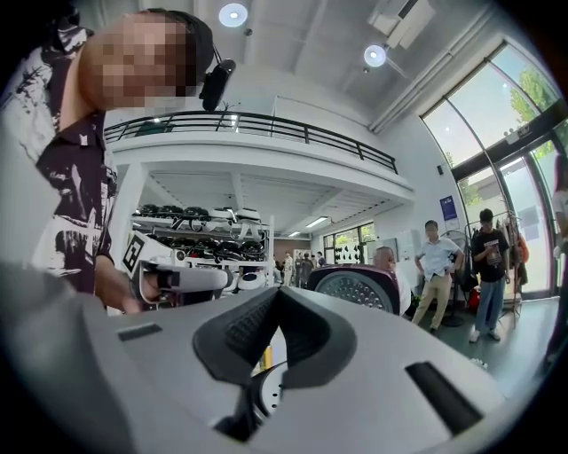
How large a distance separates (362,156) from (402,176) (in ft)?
4.516

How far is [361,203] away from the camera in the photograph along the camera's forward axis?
3.406 m

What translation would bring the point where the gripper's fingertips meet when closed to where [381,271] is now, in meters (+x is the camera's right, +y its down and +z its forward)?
(0.226, 0.058, 0.143)

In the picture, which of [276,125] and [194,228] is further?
[276,125]

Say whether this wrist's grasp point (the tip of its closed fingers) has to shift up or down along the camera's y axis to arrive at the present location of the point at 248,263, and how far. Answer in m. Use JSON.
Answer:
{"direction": "down", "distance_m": 0.401}

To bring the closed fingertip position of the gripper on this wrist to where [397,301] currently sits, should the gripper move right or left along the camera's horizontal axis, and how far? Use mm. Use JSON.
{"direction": "right", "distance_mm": 252}

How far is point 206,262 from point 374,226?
4.273m

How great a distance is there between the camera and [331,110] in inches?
115.24

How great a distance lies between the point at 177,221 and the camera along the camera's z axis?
4.254 feet

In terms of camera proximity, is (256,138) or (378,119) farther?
(378,119)

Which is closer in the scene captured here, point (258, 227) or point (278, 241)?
point (258, 227)

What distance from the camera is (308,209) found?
12.638 ft

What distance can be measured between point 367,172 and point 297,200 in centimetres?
171.8

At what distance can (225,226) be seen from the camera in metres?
1.404

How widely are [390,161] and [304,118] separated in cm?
254.8

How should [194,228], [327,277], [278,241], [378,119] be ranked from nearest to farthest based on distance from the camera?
[327,277]
[194,228]
[378,119]
[278,241]

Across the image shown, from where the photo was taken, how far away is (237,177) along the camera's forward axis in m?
2.087

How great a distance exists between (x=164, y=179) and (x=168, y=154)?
3.762ft

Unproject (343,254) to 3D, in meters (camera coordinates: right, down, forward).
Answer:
(2.520, 1.340, 5.279)

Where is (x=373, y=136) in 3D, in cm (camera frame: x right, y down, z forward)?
(271.4, -260.5, 316.9)

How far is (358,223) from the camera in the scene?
14.646 feet

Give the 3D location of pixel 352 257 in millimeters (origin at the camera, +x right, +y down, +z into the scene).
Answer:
(2663, 1354, 4694)

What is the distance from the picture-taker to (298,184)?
8.613 feet

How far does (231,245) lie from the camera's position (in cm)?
153.8

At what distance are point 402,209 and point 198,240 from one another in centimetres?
425.2

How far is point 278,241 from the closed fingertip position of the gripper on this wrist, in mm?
6243

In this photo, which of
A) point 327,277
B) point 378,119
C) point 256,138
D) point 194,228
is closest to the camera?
point 327,277
